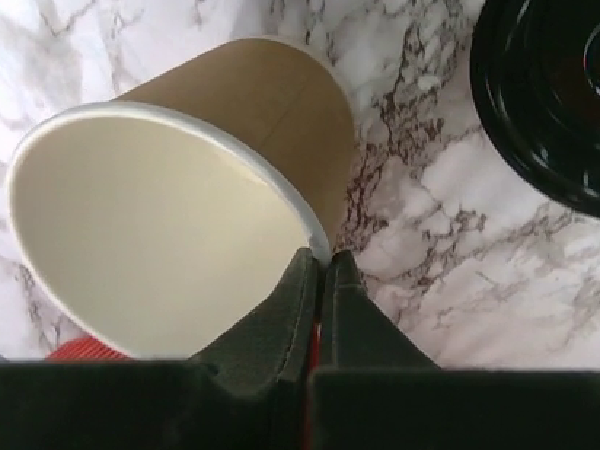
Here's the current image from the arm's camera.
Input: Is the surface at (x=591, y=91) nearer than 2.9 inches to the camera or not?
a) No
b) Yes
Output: a
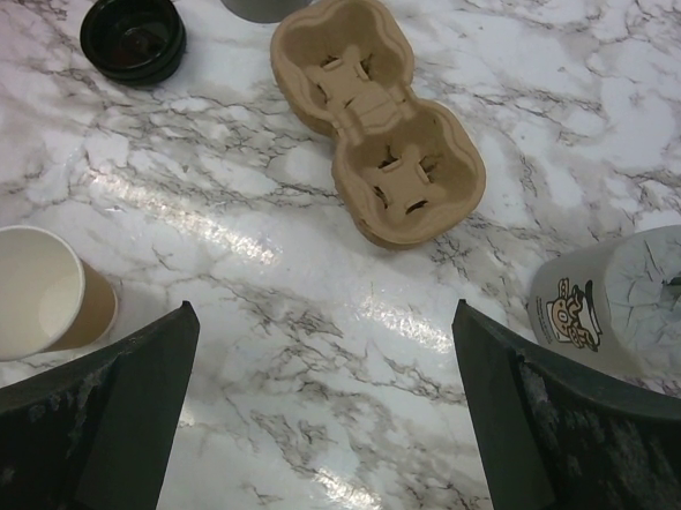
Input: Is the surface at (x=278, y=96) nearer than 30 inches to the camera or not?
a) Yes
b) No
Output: a
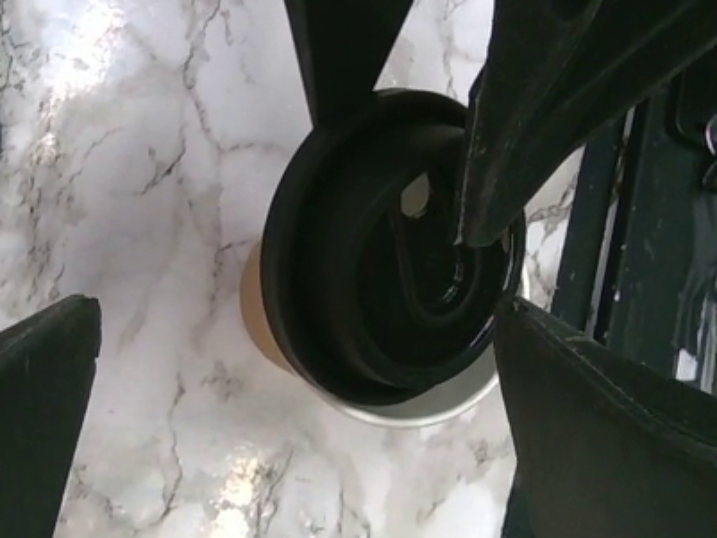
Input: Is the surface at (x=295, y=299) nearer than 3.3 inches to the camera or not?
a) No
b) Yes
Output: a
